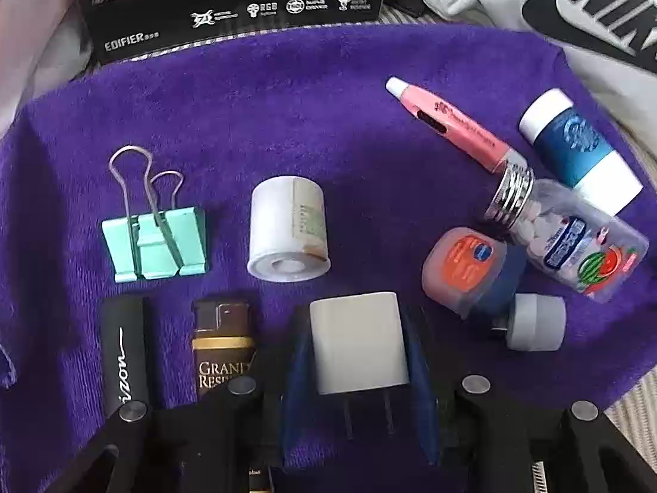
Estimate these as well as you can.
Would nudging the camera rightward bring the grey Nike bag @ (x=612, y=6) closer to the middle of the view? yes
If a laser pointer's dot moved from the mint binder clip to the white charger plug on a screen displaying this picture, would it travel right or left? right
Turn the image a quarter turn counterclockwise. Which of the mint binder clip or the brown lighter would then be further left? the mint binder clip
